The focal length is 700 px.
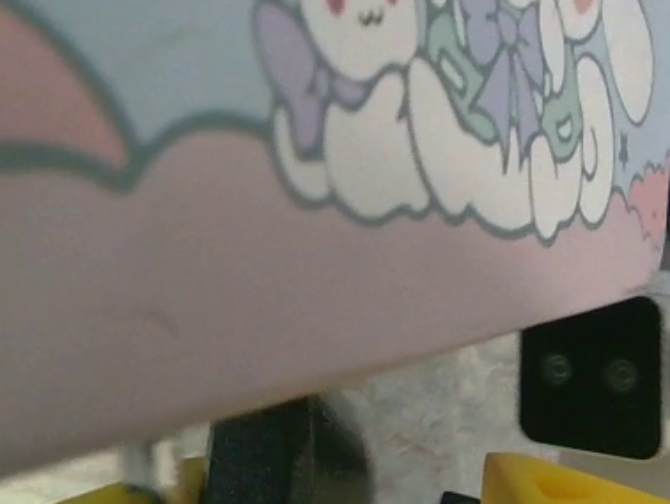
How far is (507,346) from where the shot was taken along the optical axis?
31.3 cm

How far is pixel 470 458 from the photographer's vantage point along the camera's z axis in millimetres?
291

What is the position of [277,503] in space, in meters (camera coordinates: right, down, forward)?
(-0.006, 0.026, 0.074)

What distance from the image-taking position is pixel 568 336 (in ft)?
0.618

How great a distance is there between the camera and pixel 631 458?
0.569 ft

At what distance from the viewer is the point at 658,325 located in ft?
0.566

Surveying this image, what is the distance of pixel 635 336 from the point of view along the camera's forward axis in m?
0.176

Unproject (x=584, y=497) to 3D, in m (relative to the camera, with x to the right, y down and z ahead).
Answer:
(0.026, 0.026, 0.074)

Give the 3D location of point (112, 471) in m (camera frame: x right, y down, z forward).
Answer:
(-0.043, 0.042, 0.136)

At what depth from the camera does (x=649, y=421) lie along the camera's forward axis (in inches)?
6.73

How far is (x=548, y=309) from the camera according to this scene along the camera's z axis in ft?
0.302

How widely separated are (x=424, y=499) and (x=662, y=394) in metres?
0.115

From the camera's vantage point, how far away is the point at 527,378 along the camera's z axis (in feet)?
0.638
